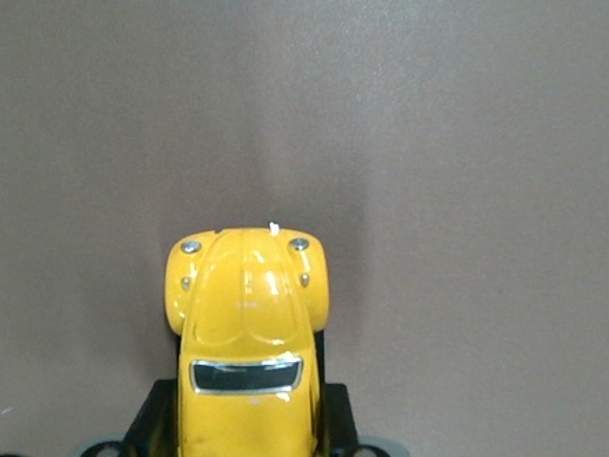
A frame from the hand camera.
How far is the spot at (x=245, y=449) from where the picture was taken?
5.1 inches.
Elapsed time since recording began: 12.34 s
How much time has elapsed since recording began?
The elapsed time since recording began is 12.34 s.
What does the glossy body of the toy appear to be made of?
Painted metal or plastic
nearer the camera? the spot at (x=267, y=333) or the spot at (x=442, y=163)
The spot at (x=267, y=333).
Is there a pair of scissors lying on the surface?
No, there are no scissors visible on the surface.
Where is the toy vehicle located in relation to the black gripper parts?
The toy vehicle is between the black gripper parts at the bottom of the photo.
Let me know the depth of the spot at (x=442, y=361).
6.8 inches.
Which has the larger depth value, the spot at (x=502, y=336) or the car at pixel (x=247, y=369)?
The spot at (x=502, y=336).
